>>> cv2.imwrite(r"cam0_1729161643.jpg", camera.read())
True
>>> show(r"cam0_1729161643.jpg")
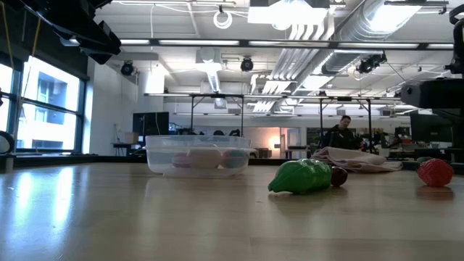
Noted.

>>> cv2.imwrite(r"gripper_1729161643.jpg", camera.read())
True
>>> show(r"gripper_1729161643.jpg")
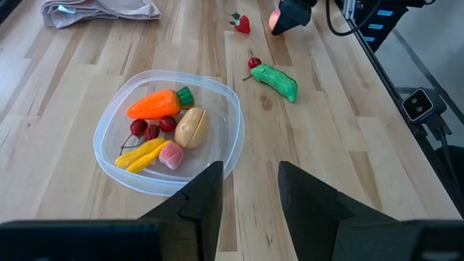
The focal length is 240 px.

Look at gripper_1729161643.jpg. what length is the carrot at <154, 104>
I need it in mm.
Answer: About 92 mm.
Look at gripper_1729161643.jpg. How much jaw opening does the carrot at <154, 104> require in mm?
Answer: About 37 mm.
